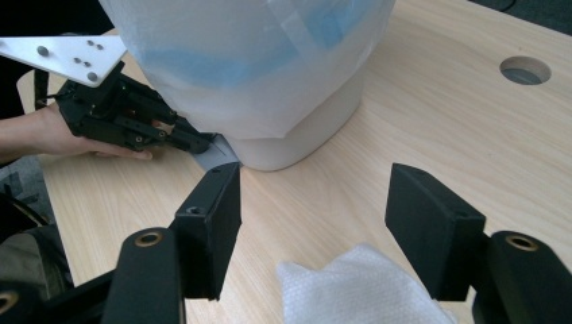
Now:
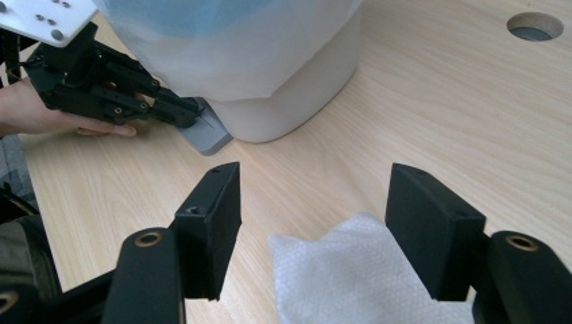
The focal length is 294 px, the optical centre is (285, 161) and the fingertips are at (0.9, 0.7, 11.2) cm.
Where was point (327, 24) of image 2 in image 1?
[337, 77]
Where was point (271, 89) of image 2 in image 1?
[285, 131]
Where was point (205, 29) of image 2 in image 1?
[230, 81]
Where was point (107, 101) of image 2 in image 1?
[129, 131]
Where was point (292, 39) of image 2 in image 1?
[305, 91]
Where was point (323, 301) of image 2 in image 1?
out of view
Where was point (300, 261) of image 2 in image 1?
[307, 290]
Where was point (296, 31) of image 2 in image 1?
[309, 84]
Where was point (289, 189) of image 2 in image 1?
[296, 218]
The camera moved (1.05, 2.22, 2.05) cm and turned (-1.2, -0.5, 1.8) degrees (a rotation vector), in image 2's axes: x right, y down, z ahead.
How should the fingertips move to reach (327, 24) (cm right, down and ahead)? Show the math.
In image 1: (337, 77)
Lens distortion: small
Corrected for the turn = (337, 77) rotated by (1.2, 0.5, -1.8) degrees = (337, 69)
Shift in y = 69 - 24 = 45 px
Pixels from centre = 69 - 161 = -92 px
Depth = (focal length * move down - pixels from centre * move ahead) / shift = (294 * 2.22 - (-92) * 2.05) / 45 = (652.68 - (-188.6)) / 45 = 841.28 / 45 = 18.7 cm
Right of the camera = (x - centre x) * depth / focal length = (327 - 285) * 18.7 / 294 = 2.7 cm
Down from the camera = (y - centre y) * depth / focal length = (24 - 161) * 18.7 / 294 = -8.7 cm
From the fingertips = (right, down, depth) - fingertips = (2.7, -8.7, 18.7) - (0.9, 0.7, 11.2) = (1.8, -9.4, 7.5) cm
Would the fingertips close on that exact spot? no
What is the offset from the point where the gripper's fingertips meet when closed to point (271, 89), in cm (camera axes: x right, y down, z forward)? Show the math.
In image 1: (285, 131)
Lens distortion: small
Corrected for the turn = (285, 131) rotated by (1.2, 0.5, -1.8) degrees = (287, 125)
Shift in y = 125 - 89 = 36 px
Pixels from centre = 125 - 161 = -36 px
Depth = (focal length * move down - pixels from centre * move ahead) / shift = (294 * 2.22 - (-36) * 2.05) / 36 = (652.68 - (-73.8)) / 36 = 726.48 / 36 = 20.2 cm
Right of the camera = (x - centre x) * depth / focal length = (271 - 285) * 20.2 / 294 = -1.0 cm
Down from the camera = (y - centre y) * depth / focal length = (89 - 161) * 20.2 / 294 = -4.9 cm
From the fingertips = (right, down, depth) - fingertips = (-1.0, -4.9, 20.2) - (0.9, 0.7, 11.2) = (-1.9, -5.6, 9.0) cm
Would the fingertips close on that exact spot? no
